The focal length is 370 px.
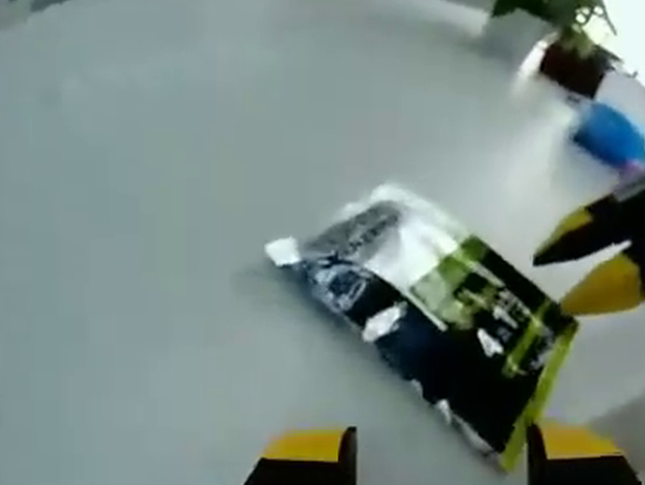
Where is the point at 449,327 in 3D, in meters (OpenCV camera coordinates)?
(0.064, 0.043, 0.175)

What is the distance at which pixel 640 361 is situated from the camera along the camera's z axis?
178 mm

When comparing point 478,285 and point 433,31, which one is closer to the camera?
point 478,285

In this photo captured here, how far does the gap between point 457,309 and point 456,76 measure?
0.404 meters

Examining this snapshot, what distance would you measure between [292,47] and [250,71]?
0.096 metres

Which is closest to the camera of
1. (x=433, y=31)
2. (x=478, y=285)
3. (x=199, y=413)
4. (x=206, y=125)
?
(x=199, y=413)

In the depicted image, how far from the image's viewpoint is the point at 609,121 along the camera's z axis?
0.387 meters

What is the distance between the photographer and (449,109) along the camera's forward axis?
0.365 meters

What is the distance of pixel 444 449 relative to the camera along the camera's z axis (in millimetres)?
133

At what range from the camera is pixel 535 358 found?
168 millimetres

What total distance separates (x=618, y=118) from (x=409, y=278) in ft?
1.531

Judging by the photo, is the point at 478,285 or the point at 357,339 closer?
the point at 357,339

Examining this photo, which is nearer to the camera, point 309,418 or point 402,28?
point 309,418

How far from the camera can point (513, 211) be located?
0.855 feet

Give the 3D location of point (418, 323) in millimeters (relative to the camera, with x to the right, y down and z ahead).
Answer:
(47, 40, 173)

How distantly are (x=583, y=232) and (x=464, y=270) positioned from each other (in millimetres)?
79

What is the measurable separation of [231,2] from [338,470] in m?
0.653

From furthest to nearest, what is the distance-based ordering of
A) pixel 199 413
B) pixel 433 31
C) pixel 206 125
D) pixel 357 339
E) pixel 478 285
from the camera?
pixel 433 31 → pixel 206 125 → pixel 478 285 → pixel 357 339 → pixel 199 413

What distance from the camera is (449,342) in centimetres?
16.8

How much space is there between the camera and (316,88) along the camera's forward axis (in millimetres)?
326

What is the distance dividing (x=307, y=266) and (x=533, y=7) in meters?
0.773

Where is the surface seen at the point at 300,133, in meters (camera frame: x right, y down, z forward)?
(-0.019, -0.081, 0.269)

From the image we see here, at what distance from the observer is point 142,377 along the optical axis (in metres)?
0.135
